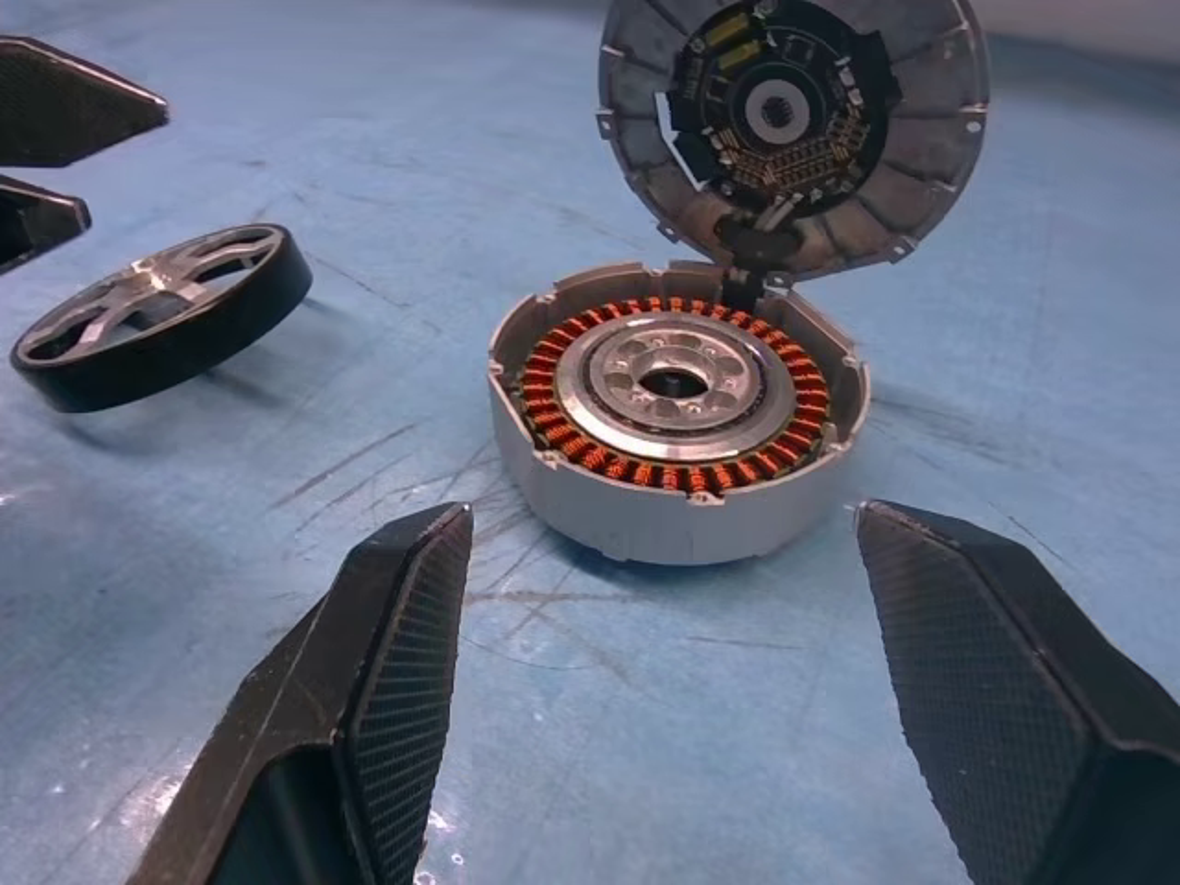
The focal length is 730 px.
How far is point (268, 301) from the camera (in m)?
0.202
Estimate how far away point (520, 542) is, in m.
0.184
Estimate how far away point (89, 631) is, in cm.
16.4
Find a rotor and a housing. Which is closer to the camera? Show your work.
Rotor: at (163, 314), depth: about 20.4 cm
Housing: at (681, 415), depth: about 17.8 cm
Depths: 17.8 < 20.4
Answer: housing
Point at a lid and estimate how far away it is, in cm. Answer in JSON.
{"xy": [793, 129], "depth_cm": 17.6}
